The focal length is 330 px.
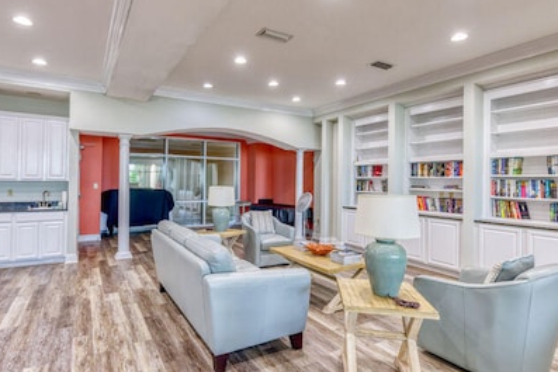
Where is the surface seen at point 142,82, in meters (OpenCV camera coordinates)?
(-1.80, -1.36, 4.17)

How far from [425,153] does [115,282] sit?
16.5 ft

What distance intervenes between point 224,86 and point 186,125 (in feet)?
3.30

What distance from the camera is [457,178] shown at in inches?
201

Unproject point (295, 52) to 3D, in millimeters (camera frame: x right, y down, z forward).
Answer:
(176, -1591, 3940)

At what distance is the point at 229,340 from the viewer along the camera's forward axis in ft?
7.49

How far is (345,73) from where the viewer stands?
4759 millimetres

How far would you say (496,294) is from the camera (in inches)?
86.6

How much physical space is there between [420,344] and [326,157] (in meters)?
4.65

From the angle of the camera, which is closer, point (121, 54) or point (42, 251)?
point (121, 54)

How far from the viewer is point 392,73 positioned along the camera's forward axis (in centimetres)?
480

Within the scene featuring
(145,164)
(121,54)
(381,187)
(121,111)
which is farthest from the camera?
(145,164)

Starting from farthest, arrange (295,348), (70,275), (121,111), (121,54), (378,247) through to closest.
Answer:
(121,111) → (70,275) → (121,54) → (295,348) → (378,247)

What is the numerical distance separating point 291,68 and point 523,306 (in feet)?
11.6

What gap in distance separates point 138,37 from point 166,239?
1915 mm

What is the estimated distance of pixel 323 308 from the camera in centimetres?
353

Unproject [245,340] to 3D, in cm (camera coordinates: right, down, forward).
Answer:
(-25, 110, 236)

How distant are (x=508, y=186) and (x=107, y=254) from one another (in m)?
6.12

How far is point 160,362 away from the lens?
2.36m

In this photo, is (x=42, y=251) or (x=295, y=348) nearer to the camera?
(x=295, y=348)

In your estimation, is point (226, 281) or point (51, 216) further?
point (51, 216)

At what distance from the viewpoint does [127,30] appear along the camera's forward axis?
2.76 meters

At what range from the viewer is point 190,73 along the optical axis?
15.0 feet
